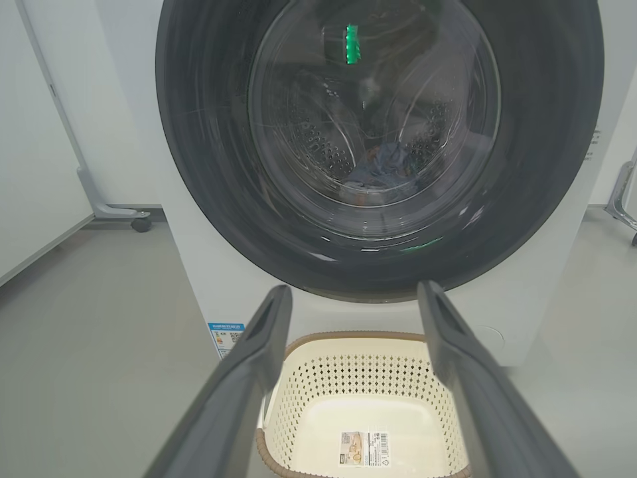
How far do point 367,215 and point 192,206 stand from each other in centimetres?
23.0

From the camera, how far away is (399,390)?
1.642 ft

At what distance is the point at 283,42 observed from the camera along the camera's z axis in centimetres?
35.3

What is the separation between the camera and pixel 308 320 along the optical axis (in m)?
0.523

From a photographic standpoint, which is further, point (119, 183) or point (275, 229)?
point (119, 183)

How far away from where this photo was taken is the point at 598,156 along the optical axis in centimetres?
34.0

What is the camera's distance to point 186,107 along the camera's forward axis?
1.130ft

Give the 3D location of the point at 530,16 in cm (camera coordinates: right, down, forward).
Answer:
(19.3, -20.4, 28.0)

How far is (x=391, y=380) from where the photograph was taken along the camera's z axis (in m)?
0.505

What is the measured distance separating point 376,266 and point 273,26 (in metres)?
0.293

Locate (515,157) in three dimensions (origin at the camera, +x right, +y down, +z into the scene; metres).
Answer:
(0.216, -0.089, 0.339)

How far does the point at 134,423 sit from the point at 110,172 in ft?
2.616

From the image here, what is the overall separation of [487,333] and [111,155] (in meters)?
1.081

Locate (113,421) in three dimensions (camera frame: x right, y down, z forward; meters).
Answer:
(-0.299, 0.267, 0.479)

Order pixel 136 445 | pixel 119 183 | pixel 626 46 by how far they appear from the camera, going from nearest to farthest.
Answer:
pixel 626 46 → pixel 136 445 → pixel 119 183

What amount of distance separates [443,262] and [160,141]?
0.367m

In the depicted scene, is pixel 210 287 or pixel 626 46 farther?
pixel 210 287

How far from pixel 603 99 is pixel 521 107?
0.092 metres

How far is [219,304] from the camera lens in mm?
532

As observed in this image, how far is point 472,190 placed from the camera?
0.375 meters

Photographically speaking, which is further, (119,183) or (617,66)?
(119,183)

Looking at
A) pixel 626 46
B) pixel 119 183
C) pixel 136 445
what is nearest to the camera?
pixel 626 46

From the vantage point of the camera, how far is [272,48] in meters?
0.356
